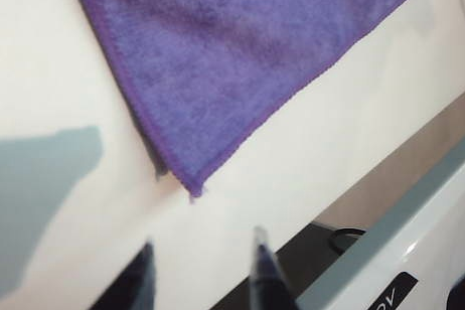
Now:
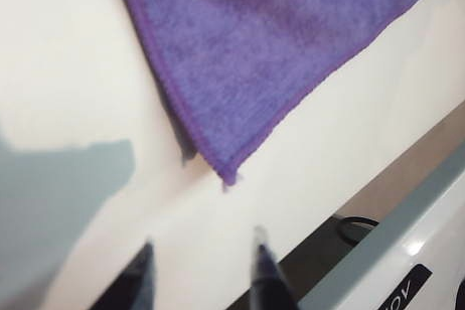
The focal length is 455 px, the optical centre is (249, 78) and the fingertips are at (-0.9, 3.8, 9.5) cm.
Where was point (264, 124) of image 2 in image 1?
[231, 141]
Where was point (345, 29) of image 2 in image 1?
[309, 51]
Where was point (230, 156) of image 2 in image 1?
[198, 171]
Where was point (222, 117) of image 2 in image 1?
[191, 135]
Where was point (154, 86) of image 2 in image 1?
[126, 109]
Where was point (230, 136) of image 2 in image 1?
[198, 152]
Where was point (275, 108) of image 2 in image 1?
[242, 125]
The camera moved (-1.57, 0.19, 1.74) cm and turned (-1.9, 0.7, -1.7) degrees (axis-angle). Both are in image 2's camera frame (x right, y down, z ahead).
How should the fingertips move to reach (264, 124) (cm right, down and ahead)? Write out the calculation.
In image 1: (231, 141)
Lens distortion: small
With the camera's turn undone = (231, 141) rotated by (1.9, -0.7, 1.7) degrees = (224, 125)
Shift in x = 224 - 264 = -40 px
Pixels from centre = 224 - 249 = -25 px
Depth = (focal length × move right - pixels from centre × move ahead) / shift = (455 × (-1.57) - (-25) × 1.74) / (-40) = (-714.35 - (-43.5)) / (-40) = -670.85 / (-40) = 16.8 cm
Right of the camera = (x - centre x) × depth / focal length = (264 - 249) × 16.8 / 455 = 0.6 cm
Down from the camera = (y - centre y) × depth / focal length = (124 - 78) × 16.8 / 455 = 1.7 cm
Offset = (right, down, depth) - fingertips = (0.6, 1.7, 16.8) - (-0.9, 3.8, 9.5) = (1.5, -2.1, 7.3) cm
Between the fingers? no
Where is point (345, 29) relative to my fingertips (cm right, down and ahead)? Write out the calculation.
In image 1: (309, 51)
Lens distortion: small
With the camera's turn undone = (309, 51) rotated by (1.9, -0.7, 1.7) degrees = (304, 38)
Shift in x = 304 - 345 = -41 px
Pixels from centre = 304 - 249 = 55 px
Depth = (focal length × move right - pixels from centre × move ahead) / shift = (455 × (-1.57) - 55 × 1.74) / (-41) = (-714.35 - 95.7) / (-41) = -810.05 / (-41) = 19.8 cm
Right of the camera = (x - centre x) × depth / focal length = (345 - 249) × 19.8 / 455 = 4.2 cm
Down from the camera = (y - centre y) × depth / focal length = (29 - 78) × 19.8 / 455 = -2.1 cm
Offset = (right, down, depth) - fingertips = (4.2, -2.1, 19.8) - (-0.9, 3.8, 9.5) = (5.1, -5.9, 10.3) cm
Between the fingers? no
